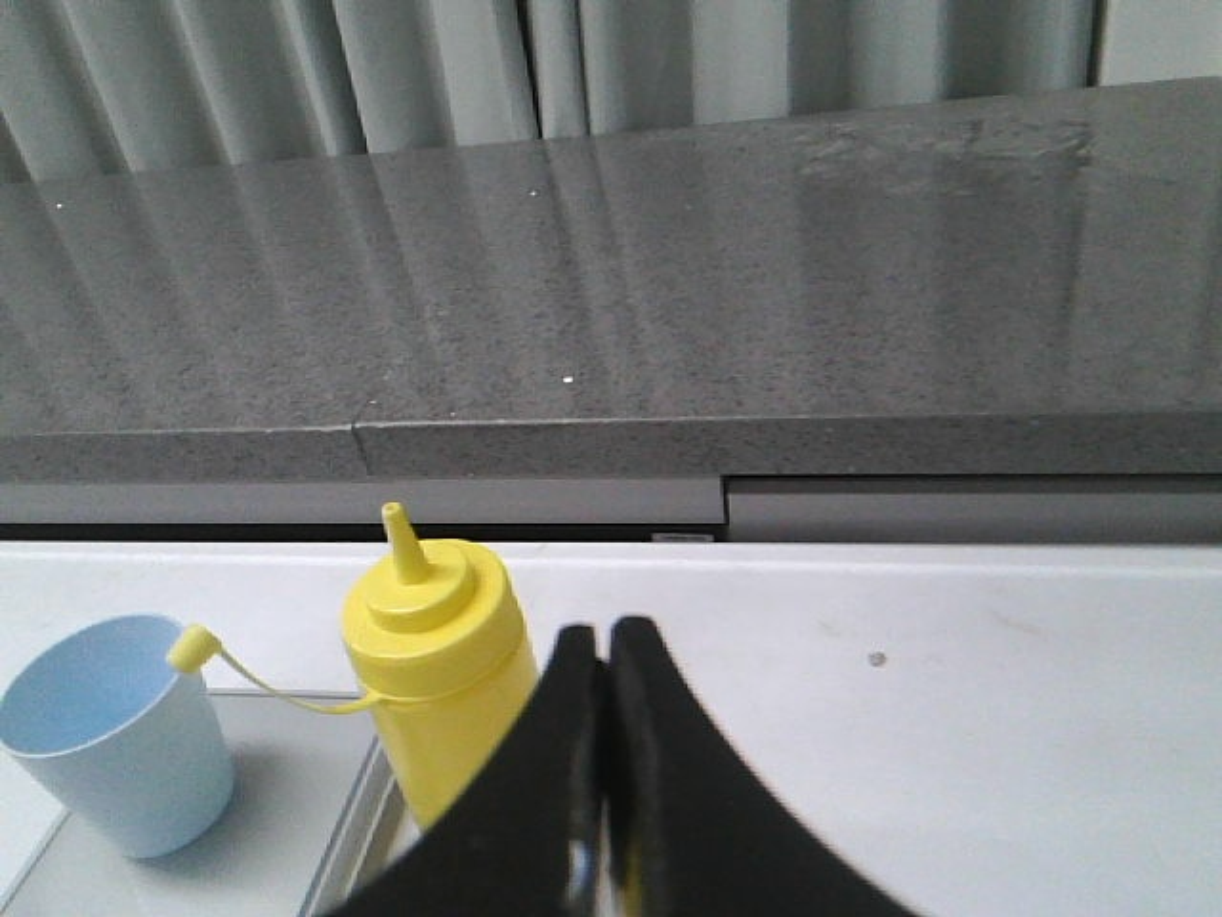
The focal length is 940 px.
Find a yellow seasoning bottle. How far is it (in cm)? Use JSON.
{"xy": [434, 629], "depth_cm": 31.4}
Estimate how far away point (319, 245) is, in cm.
87.7
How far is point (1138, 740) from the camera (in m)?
0.429
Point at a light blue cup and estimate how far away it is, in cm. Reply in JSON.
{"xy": [111, 753], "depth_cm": 36.3}
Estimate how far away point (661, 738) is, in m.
0.085
